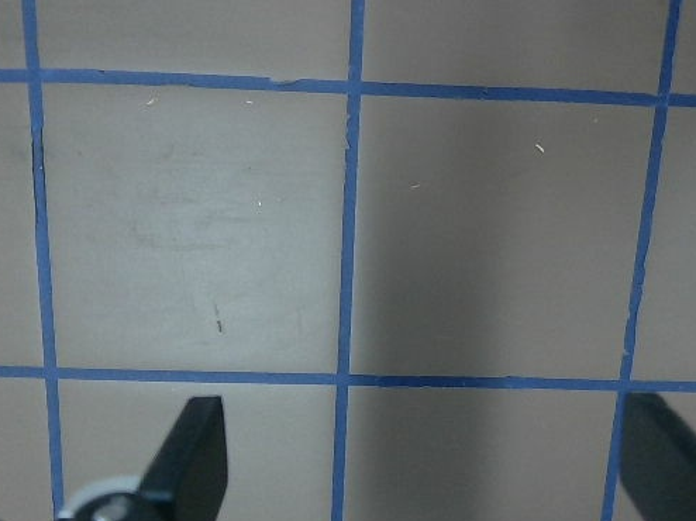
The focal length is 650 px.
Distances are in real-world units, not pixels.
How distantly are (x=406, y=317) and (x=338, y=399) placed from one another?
9.0cm

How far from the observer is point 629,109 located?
508 mm

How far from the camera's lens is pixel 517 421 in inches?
21.73

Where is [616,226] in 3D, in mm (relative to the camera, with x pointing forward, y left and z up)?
(523, -217, 28)

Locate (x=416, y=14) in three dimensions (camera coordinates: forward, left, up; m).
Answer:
(0.493, -0.052, 0.187)

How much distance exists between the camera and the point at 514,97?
50.4 centimetres

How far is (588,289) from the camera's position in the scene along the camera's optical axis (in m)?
0.532

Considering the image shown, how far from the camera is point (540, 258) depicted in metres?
0.527

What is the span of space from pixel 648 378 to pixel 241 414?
0.344m

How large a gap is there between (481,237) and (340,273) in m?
0.118

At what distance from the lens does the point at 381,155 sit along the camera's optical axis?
512 mm

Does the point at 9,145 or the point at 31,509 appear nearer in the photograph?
the point at 9,145

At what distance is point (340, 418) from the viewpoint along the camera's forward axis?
0.551 metres

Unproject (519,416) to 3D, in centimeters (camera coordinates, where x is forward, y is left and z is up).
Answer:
(55.1, -14.5, -13.2)

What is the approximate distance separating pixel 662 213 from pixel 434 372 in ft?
0.743

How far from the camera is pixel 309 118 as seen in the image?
1.660 feet

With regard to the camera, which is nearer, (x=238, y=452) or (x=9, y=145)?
(x=9, y=145)

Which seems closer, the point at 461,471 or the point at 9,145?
the point at 9,145

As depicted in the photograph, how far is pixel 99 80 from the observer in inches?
19.64

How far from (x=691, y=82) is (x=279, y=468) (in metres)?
0.460

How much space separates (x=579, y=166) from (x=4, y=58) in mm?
449
